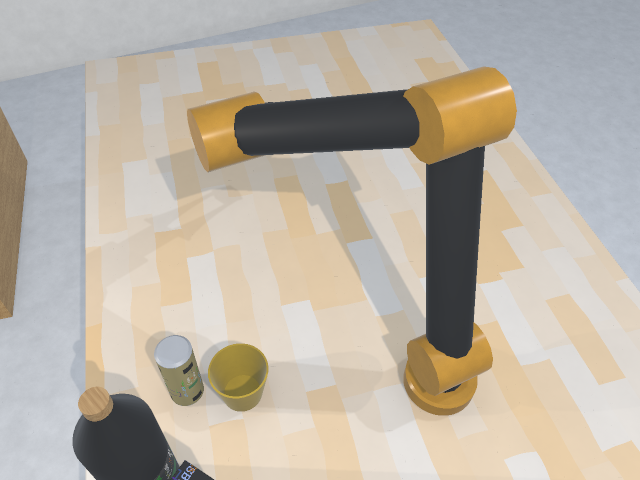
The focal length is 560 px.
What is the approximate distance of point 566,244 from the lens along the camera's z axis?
1118mm

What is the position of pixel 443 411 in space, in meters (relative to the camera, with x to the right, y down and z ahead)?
(0.190, 0.264, 0.868)

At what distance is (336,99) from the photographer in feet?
2.21

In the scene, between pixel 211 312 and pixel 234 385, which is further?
pixel 211 312

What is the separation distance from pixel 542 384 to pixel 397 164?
561mm

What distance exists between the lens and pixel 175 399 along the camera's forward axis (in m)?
0.87

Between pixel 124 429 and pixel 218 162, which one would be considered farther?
pixel 218 162

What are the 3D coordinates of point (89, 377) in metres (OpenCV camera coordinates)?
(-0.374, 0.223, 0.914)

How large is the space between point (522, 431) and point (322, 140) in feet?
1.81

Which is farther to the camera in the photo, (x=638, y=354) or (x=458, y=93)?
(x=638, y=354)

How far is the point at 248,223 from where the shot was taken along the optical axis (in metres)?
1.14

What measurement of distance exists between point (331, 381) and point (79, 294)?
4.586 feet

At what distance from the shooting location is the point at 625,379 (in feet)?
3.06

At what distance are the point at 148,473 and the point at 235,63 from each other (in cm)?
113.5

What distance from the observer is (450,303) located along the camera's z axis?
749 millimetres

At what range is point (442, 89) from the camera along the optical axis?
1.944 feet

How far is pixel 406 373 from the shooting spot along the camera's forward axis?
35.24 inches

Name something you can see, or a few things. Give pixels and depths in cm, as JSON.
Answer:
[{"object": "bottle", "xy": [121, 438], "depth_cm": 58.8}, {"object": "cup", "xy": [239, 375], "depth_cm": 91.7}, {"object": "can", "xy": [179, 369], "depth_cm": 79.4}]
